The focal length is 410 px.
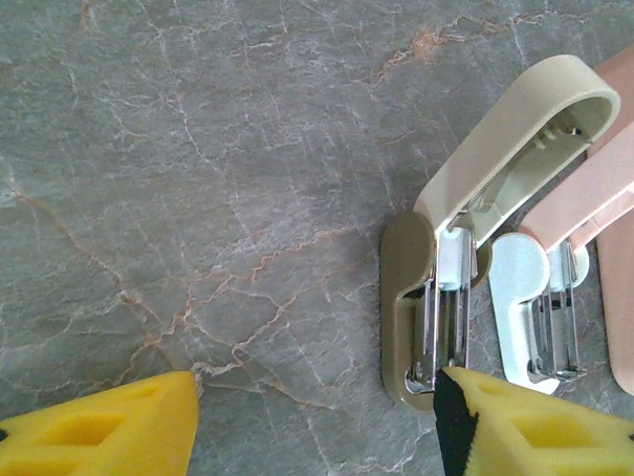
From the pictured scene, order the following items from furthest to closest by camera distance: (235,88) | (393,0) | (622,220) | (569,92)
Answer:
(622,220) > (393,0) > (235,88) > (569,92)

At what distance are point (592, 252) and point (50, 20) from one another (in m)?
0.238

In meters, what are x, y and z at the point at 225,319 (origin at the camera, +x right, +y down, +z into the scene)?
(-0.027, 0.024, 0.119)

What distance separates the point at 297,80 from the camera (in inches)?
5.55

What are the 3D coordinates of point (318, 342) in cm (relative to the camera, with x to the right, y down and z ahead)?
(0.0, 3.3, 13.2)

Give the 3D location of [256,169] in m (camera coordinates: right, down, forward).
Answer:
(-0.019, -0.022, 0.130)

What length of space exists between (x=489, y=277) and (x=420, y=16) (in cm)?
11.2

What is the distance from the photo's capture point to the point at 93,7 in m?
0.114

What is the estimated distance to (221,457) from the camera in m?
0.114

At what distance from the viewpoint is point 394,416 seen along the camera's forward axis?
0.141 m

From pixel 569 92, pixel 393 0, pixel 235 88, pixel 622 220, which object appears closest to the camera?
pixel 569 92

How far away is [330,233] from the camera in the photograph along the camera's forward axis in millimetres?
139

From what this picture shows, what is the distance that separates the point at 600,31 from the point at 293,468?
0.907ft

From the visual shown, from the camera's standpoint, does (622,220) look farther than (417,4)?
Yes

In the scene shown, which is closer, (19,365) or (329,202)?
(19,365)

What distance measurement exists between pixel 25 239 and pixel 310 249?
0.078m

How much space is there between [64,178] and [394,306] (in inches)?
4.08

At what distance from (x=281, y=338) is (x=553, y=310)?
0.351ft

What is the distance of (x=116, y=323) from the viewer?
10.6 centimetres

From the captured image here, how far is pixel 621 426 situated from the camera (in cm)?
6.5

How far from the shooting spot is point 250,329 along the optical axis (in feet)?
0.401

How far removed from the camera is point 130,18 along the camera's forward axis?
0.118 m

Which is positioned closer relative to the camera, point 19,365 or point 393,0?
point 19,365
